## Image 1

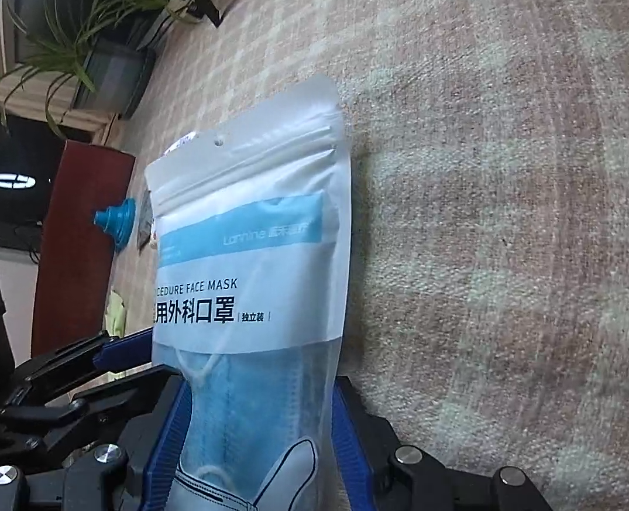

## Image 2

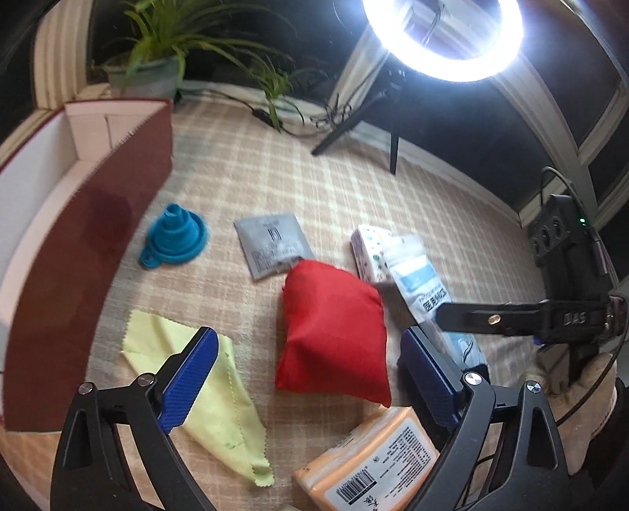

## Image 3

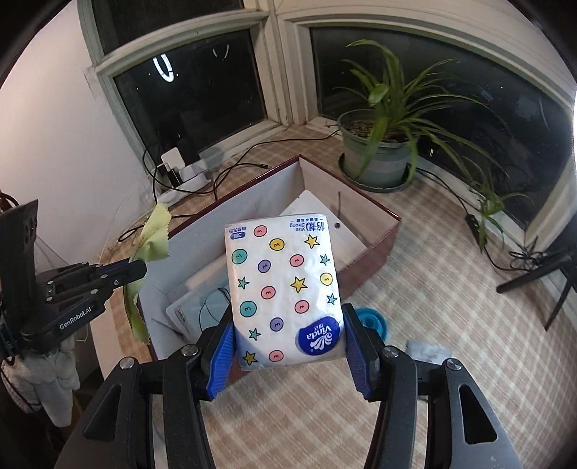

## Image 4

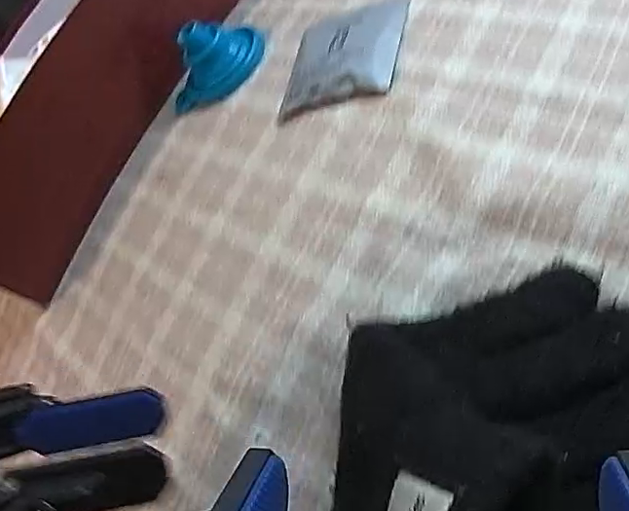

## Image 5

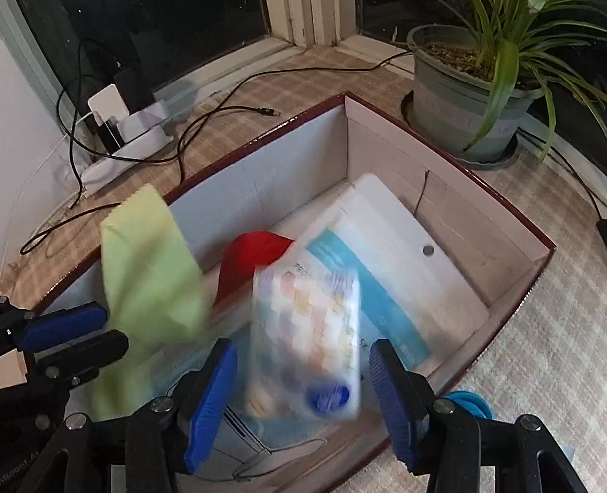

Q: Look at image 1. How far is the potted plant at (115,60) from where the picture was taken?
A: Looks like 0.472 m.
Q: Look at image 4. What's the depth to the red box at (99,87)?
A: Its depth is about 0.394 m.
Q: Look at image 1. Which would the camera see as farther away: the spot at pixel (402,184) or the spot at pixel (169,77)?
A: I'd go with the spot at pixel (169,77).
